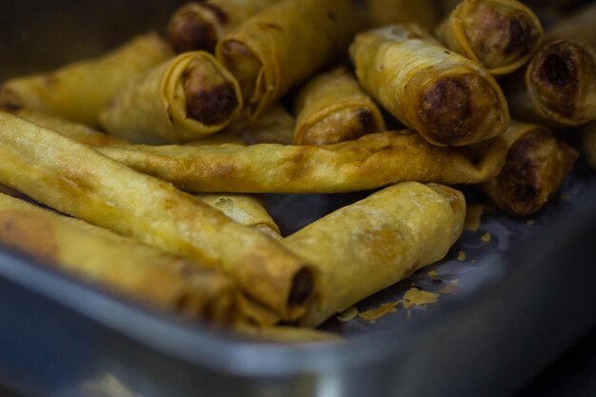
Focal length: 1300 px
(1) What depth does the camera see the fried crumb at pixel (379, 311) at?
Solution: 33.2 centimeters.
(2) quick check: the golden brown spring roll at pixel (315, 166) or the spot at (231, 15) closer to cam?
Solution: The golden brown spring roll at pixel (315, 166).
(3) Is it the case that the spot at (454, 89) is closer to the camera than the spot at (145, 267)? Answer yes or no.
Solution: No.
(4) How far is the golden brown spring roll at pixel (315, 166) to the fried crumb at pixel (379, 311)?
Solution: 4.6 centimeters.
